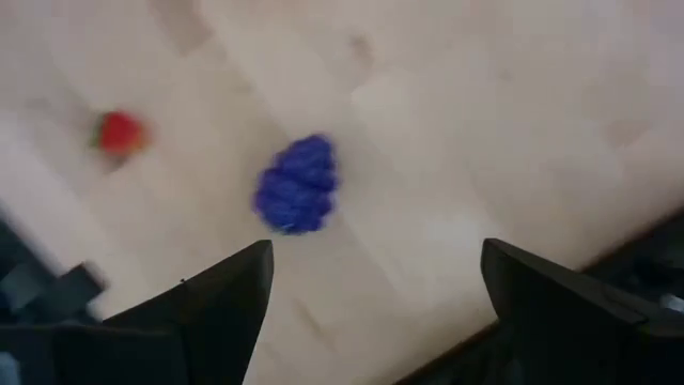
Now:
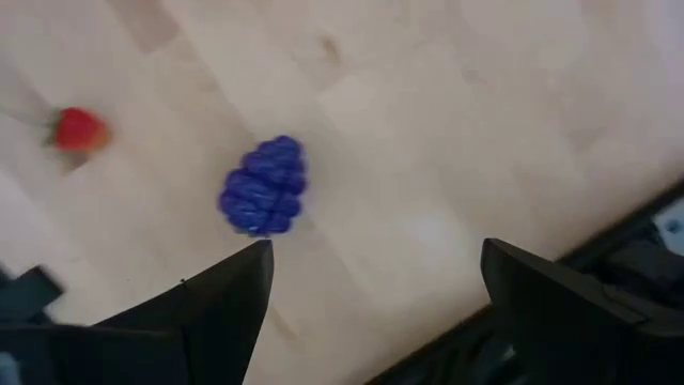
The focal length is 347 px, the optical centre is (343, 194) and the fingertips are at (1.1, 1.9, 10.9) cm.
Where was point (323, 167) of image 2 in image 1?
[353, 166]
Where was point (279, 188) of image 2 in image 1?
[310, 186]
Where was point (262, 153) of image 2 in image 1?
[295, 152]
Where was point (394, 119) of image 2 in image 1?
[425, 117]
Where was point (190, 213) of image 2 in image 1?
[224, 212]
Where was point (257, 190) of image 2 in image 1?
[289, 189]
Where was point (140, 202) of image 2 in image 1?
[177, 202]
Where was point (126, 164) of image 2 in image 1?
[164, 164]
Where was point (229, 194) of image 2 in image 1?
[264, 192]
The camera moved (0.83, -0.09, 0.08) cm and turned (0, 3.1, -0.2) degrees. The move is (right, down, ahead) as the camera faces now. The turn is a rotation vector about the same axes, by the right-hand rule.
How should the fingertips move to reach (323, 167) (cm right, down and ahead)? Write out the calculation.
In image 1: (353, 166)
Lens distortion: small, but there's too little parallax to triangulate reliably
Depth ≈ 23.6 cm
Right of the camera = (x − centre x) × depth / focal length = (323 − 343) × 23.6 / 347 = -1.4 cm
Down from the camera = (y − centre y) × depth / focal length = (167 − 194) × 23.6 / 347 = -1.8 cm
Offset = (right, down, depth) − fingertips = (-1.4, -1.8, 23.6) − (1.1, 1.9, 10.9) = (-2.5, -3.7, 12.7) cm
Between the fingers? no
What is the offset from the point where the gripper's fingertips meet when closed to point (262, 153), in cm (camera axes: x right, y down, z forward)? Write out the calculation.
In image 1: (295, 152)
Lens distortion: small
Corrected for the turn = (295, 152) rotated by (0, -3.1, 0.2) degrees = (276, 151)
Disparity in x = 276 − 262 = 14 px
Pixels from centre = 276 − 343 = -67 px
Depth = (focal length × move right − pixels from centre × move ahead) / disparity = (347 × 0.83 − (-67) × 0.08) / 14 = (288.01 − (-5.36)) / 14 = 293.37 / 14 = 21.0 cm
Right of the camera = (x − centre x) × depth / focal length = (262 − 343) × 21.0 / 347 = -4.9 cm
Down from the camera = (y − centre y) × depth / focal length = (153 − 194) × 21.0 / 347 = -2.5 cm
Offset = (right, down, depth) − fingertips = (-4.9, -2.5, 21.0) − (1.1, 1.9, 10.9) = (-6.0, -4.4, 10.1) cm
Between the fingers? no
